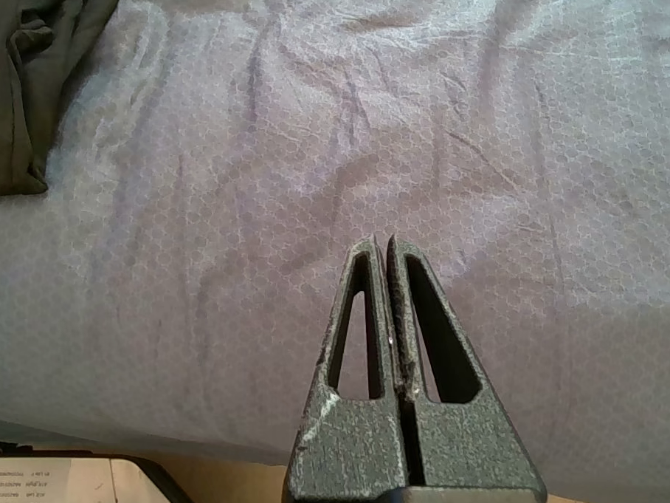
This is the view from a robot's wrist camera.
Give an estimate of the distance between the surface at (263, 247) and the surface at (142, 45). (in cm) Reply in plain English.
Straight-line distance, the surface at (263, 247) to the surface at (142, 45): 17.6 centimetres.

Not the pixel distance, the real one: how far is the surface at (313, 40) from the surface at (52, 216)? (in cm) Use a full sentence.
The surface at (313, 40) and the surface at (52, 216) sit about 19.7 centimetres from each other.

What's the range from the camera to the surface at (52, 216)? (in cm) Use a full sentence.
In this image, the depth of the surface at (52, 216) is roughly 26.7 centimetres.

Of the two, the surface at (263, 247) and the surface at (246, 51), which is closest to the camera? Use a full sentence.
In the depth comparison of the surface at (263, 247) and the surface at (246, 51), the closer one is the surface at (263, 247).

